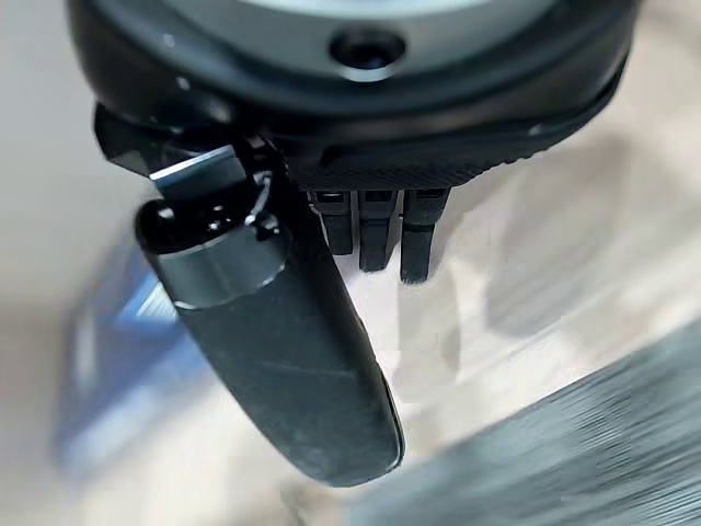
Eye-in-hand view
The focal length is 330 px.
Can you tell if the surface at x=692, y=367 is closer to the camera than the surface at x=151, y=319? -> yes
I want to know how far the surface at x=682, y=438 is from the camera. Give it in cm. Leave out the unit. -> 8.0
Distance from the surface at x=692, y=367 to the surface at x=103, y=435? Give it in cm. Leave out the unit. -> 22.3
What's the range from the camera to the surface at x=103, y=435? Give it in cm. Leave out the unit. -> 15.7
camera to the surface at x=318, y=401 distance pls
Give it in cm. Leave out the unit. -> 7.1
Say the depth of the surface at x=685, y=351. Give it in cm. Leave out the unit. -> 7.8
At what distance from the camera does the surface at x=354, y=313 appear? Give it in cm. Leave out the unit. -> 7.5
